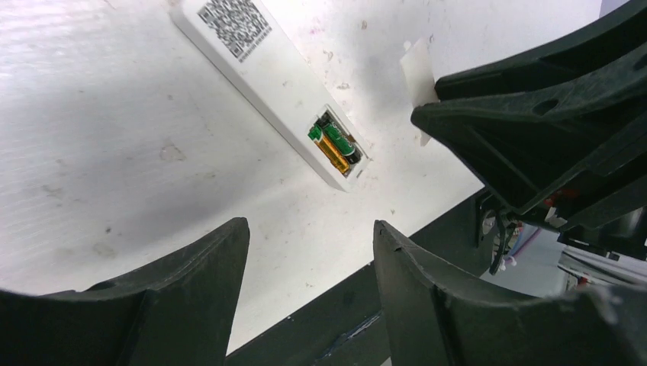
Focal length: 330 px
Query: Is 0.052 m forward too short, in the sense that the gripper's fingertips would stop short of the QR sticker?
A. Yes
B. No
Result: A.
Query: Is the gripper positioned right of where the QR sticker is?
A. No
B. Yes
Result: B.
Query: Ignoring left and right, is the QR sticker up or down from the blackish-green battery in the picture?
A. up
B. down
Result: A.
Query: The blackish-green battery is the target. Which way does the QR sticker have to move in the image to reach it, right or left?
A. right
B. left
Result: A.
